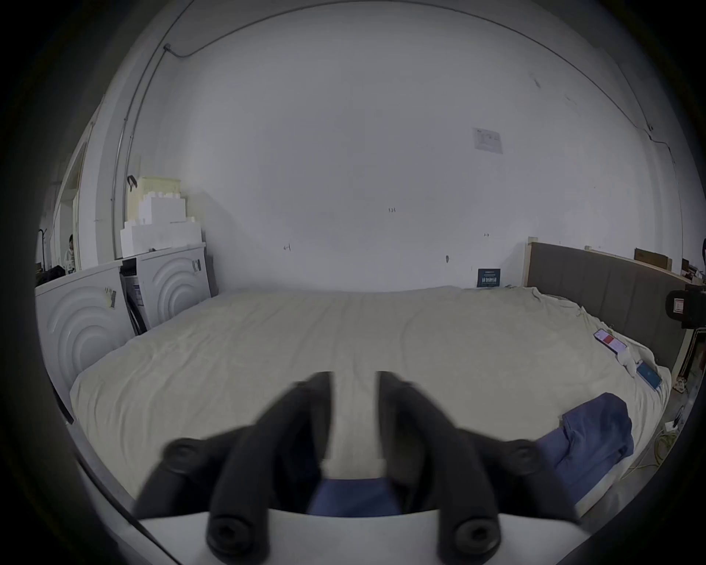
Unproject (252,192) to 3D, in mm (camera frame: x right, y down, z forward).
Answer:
(-661, -594, 1178)

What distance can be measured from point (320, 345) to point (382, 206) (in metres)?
0.87

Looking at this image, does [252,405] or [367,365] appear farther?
[367,365]

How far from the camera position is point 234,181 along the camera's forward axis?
1.17 metres

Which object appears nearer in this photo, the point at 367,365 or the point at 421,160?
the point at 367,365

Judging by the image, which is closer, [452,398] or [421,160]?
[452,398]

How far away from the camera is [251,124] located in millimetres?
1053

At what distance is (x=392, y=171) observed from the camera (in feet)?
3.55

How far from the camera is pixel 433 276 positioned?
1203 millimetres

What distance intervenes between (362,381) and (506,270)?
125.5 centimetres

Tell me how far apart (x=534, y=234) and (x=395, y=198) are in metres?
1.02

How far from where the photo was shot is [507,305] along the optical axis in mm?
808

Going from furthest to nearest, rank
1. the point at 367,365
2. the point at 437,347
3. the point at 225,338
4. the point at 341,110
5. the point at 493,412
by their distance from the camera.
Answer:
1. the point at 341,110
2. the point at 225,338
3. the point at 437,347
4. the point at 367,365
5. the point at 493,412

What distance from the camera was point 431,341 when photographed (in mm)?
601

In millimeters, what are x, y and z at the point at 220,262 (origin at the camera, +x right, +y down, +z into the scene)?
(-973, -148, 1318)

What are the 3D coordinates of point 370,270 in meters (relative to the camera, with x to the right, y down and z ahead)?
(0.102, -0.076, 1.230)

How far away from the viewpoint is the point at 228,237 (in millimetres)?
1266

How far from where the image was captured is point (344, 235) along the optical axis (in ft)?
3.93

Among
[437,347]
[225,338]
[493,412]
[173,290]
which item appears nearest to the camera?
[493,412]

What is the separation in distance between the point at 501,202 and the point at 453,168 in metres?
0.38

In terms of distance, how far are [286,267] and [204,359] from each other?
2.782 ft

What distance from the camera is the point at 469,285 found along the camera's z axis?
119.4cm

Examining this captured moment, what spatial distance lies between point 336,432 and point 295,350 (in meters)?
0.31
